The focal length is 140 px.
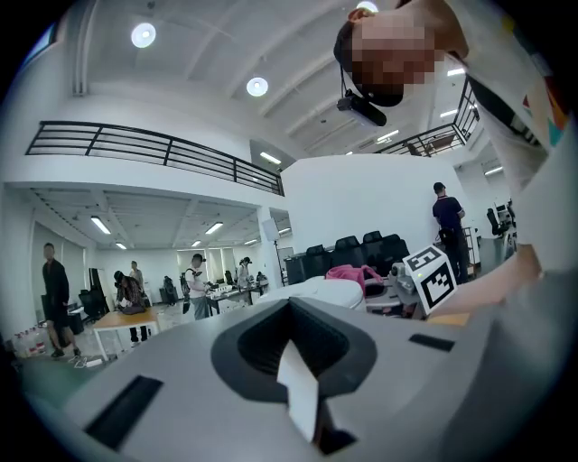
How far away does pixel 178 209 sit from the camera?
9.141ft

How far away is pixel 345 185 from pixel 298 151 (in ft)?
13.891

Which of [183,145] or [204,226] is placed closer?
[183,145]

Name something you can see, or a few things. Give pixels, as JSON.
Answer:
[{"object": "thin white strip", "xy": [298, 392]}, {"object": "kettle", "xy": [320, 294]}]

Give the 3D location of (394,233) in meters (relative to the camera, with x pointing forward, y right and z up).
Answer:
(2.402, 2.178, -0.021)

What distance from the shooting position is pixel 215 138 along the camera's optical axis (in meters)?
2.894

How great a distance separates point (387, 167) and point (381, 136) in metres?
5.358

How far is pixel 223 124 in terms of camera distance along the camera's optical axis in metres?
3.127

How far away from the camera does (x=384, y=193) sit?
8.331 feet

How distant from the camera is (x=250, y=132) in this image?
3.859m

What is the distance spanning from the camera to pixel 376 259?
2007 mm

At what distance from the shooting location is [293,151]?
18.898 ft

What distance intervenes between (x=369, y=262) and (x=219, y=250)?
7388 millimetres

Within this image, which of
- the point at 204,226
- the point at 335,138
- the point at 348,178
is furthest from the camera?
the point at 335,138

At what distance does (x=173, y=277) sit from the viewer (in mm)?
5175

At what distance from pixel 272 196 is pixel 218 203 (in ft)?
4.705

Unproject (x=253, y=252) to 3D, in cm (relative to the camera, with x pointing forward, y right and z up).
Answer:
(818.2, -215.2, -123.2)

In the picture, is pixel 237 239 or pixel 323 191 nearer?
pixel 323 191
